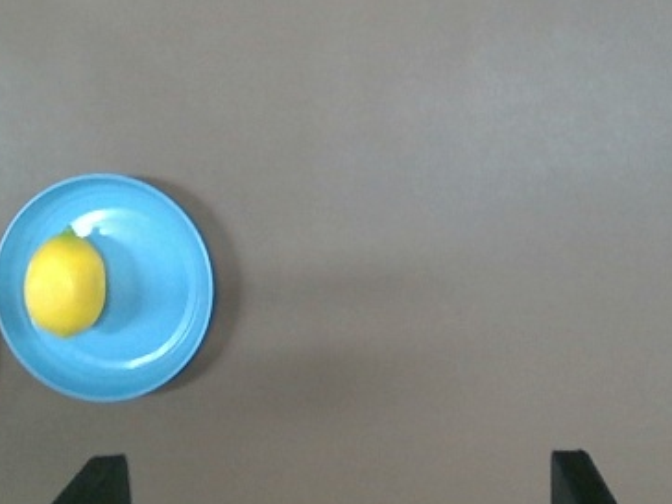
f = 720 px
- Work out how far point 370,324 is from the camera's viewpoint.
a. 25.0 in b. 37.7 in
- a
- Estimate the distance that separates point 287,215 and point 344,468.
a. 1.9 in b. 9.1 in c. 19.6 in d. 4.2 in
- b
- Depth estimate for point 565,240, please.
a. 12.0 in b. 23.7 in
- b
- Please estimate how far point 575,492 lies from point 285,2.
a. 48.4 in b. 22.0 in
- b
